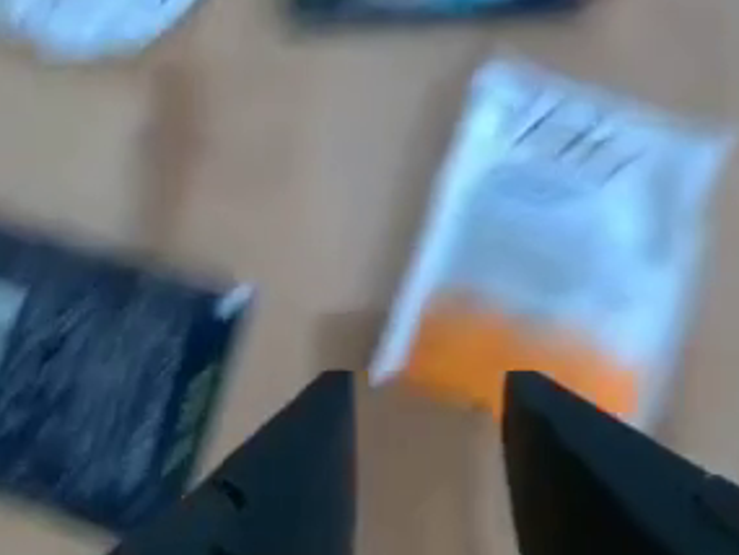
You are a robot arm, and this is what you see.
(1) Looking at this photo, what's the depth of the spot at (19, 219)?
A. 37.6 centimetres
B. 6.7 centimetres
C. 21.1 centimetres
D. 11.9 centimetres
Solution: C
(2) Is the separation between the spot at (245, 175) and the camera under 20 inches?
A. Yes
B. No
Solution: A
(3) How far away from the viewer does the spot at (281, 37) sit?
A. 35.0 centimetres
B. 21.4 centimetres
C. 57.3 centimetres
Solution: B
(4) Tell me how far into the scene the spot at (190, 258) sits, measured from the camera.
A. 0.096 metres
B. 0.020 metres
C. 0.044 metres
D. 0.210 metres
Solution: D
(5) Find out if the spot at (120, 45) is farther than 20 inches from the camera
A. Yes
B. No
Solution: B
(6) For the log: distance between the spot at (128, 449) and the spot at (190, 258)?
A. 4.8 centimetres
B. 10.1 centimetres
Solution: A
